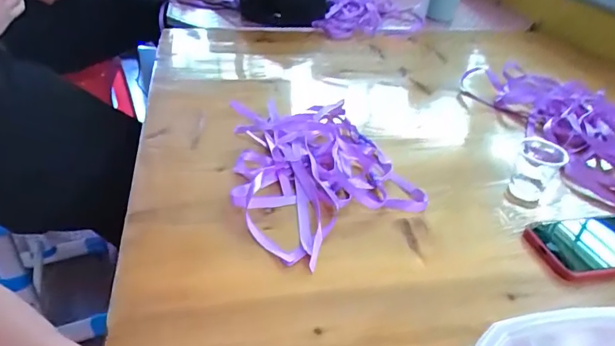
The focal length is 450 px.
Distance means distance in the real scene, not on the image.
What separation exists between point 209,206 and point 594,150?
47.8 centimetres

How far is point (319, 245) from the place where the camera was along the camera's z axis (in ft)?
1.301

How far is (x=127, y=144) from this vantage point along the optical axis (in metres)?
0.985

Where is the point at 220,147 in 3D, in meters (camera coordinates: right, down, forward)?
(-0.100, -0.029, 0.515)

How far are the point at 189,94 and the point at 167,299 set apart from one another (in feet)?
1.162

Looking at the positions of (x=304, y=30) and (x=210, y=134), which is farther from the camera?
(x=304, y=30)

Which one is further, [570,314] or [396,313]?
[396,313]

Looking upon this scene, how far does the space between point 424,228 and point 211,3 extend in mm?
818

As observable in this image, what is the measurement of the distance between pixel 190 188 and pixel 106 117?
2.024 feet

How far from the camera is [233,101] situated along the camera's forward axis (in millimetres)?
604

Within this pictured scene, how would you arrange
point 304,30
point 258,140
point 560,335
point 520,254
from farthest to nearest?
point 304,30, point 258,140, point 520,254, point 560,335

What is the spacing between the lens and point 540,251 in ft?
1.348

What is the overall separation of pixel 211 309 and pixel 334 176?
19.3 cm

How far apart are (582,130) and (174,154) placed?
514 millimetres

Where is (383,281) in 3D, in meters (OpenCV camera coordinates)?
(0.064, 0.091, 0.375)

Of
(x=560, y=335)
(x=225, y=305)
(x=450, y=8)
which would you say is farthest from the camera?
(x=450, y=8)

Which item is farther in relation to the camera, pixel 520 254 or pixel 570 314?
pixel 520 254

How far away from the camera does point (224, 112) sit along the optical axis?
596 millimetres

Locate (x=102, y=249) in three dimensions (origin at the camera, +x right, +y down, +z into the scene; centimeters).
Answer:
(-63.4, 23.6, 138.1)

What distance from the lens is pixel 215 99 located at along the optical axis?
0.624m

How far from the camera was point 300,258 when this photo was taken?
38.9 centimetres

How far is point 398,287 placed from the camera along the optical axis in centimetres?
37.2

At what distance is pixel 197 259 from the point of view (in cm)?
37.9
